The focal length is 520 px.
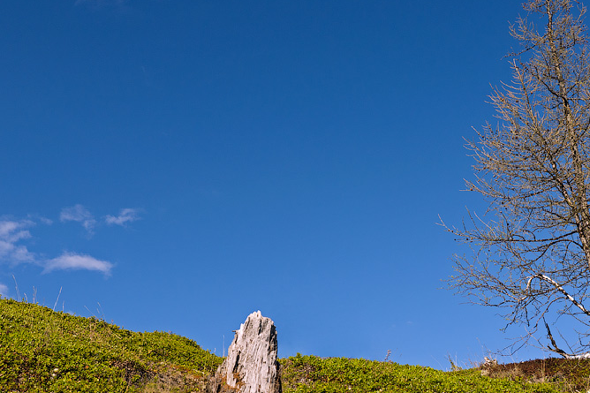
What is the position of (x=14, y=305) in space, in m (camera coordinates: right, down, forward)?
(-6.95, 2.72, 13.31)

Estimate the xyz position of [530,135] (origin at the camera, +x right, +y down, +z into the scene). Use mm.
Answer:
(6203, -1604, 13241)

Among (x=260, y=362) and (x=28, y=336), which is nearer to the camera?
(x=260, y=362)

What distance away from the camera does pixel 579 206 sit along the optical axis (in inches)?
512

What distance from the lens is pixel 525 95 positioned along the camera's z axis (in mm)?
13521

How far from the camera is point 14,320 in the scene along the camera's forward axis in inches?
455

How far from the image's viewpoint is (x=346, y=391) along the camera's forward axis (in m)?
9.47

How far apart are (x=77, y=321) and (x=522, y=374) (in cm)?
1206

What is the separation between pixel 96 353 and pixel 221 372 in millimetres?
3608

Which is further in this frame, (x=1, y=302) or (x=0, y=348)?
(x=1, y=302)

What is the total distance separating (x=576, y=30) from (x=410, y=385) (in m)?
11.3

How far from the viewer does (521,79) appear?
1371 centimetres

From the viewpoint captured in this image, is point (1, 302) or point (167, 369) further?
point (1, 302)

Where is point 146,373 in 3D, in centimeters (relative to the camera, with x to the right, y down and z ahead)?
(-299, 358, 1056)

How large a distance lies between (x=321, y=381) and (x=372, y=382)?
39.8 inches

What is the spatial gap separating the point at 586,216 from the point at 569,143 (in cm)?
201

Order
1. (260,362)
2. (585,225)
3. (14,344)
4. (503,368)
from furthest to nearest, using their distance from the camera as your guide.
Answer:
(503,368), (585,225), (14,344), (260,362)

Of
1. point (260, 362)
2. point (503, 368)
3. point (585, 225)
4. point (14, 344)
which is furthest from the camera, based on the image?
point (503, 368)

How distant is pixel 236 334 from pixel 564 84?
11.5 m

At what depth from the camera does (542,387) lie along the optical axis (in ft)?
35.0

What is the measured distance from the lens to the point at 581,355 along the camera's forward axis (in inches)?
584

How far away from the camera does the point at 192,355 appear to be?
12649mm

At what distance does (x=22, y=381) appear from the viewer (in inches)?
352
